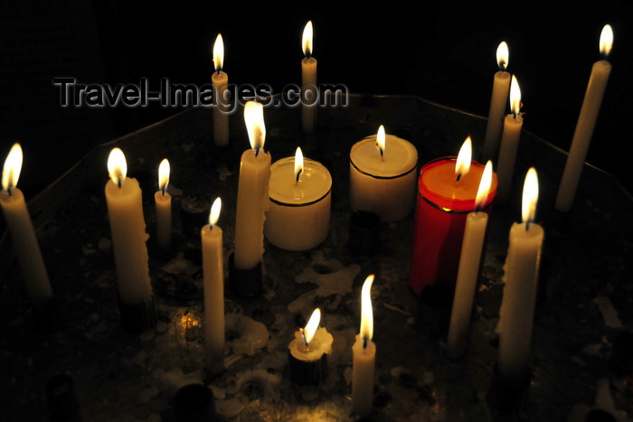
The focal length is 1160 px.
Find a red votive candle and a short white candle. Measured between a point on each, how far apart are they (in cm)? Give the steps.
Red votive candle: at (443, 221), depth ~ 74.6 cm
Short white candle: at (521, 286), depth ~ 65.9 cm
Difference across the image ~ 5.0 cm
Depth difference = 74.6 - 65.9 = 8.7 cm
Distance = sqrt(difference across the image**2 + depth difference**2) = sqrt(5.0**2 + 8.7**2) = 10.0 cm
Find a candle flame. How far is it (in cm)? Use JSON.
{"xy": [366, 310], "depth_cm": 66.7}
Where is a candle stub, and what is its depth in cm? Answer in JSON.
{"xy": [298, 205], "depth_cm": 80.2}
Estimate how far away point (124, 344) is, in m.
0.750
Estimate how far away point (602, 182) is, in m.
0.827
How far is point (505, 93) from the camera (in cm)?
86.1
